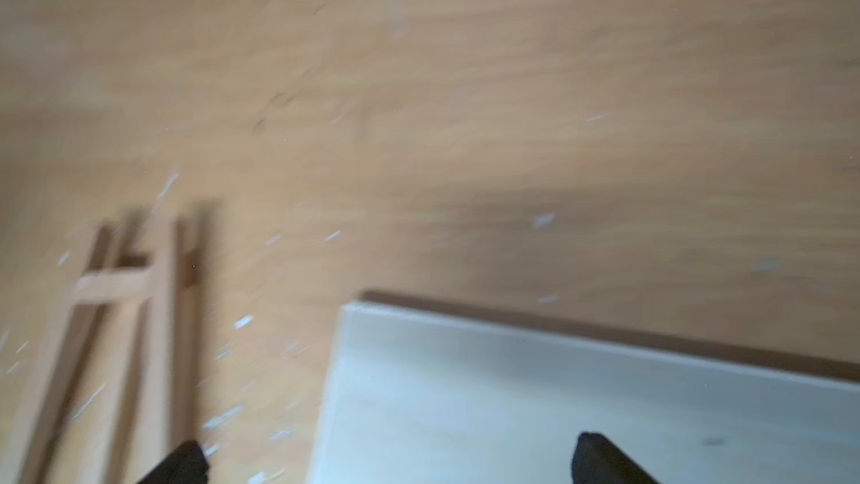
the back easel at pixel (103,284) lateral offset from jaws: left 9 inches
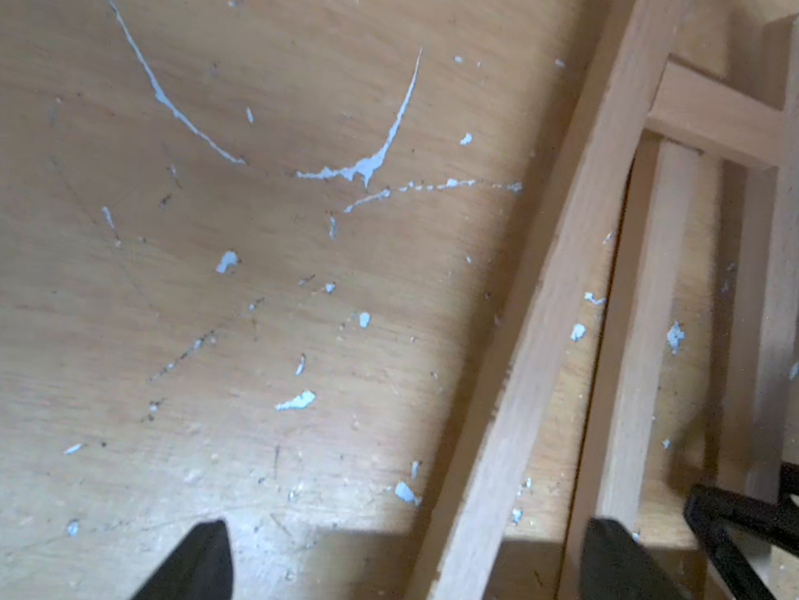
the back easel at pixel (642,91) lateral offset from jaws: right 4 inches
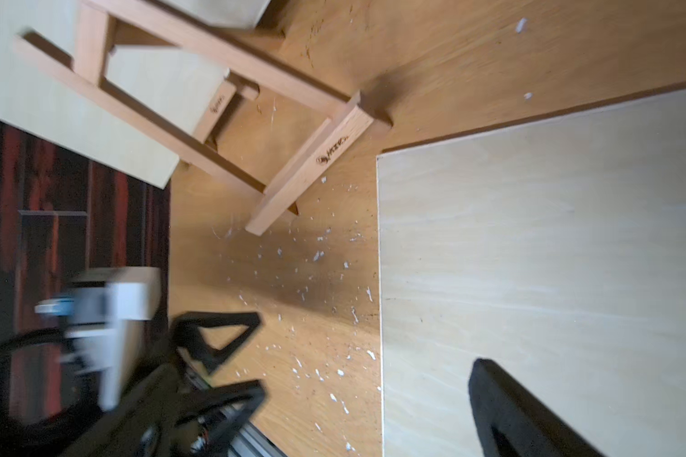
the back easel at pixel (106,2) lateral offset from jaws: left 5 inches
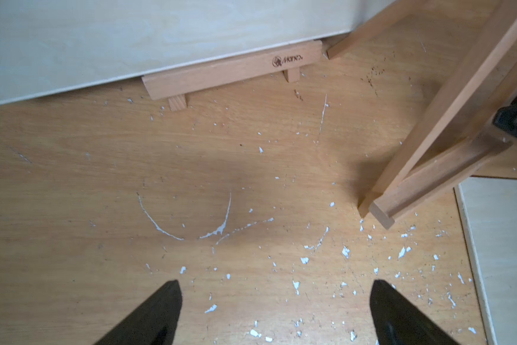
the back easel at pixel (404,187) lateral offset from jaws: right 6 inches
